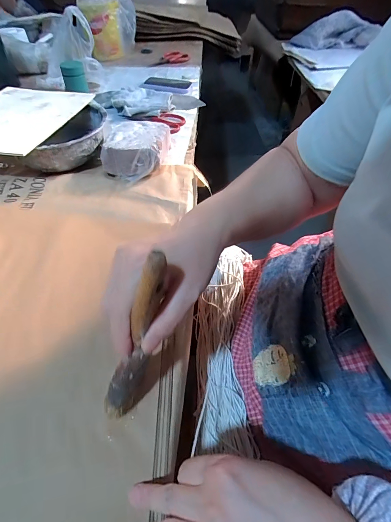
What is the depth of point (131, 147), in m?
0.54
